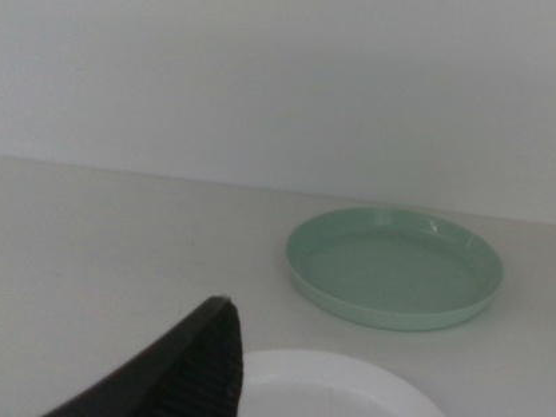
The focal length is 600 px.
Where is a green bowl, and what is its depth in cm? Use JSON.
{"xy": [393, 267], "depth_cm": 54.4}
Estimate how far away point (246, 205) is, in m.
0.630
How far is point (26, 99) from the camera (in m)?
0.648
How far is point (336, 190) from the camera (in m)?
0.659
